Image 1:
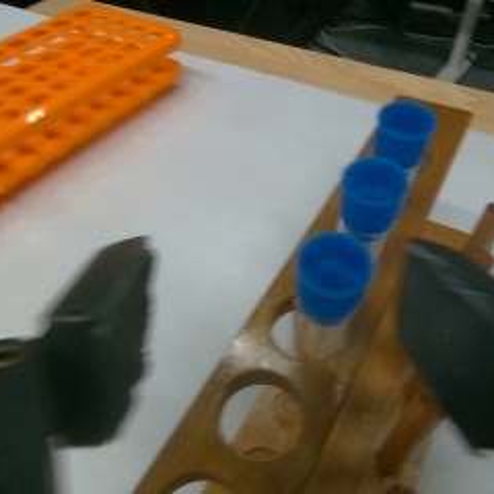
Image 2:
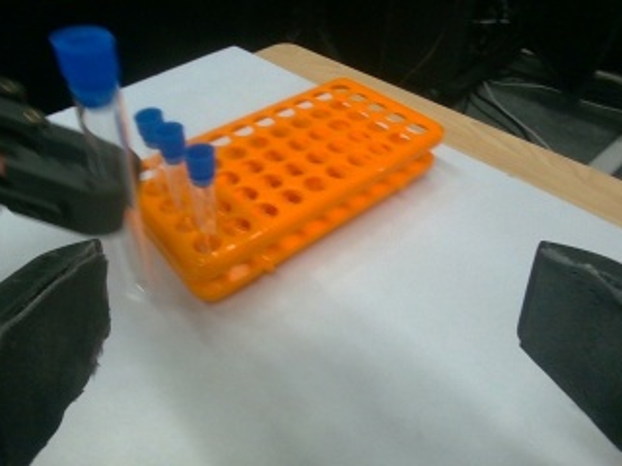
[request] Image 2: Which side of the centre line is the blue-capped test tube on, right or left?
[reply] Left.
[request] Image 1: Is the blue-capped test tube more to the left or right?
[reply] Right.
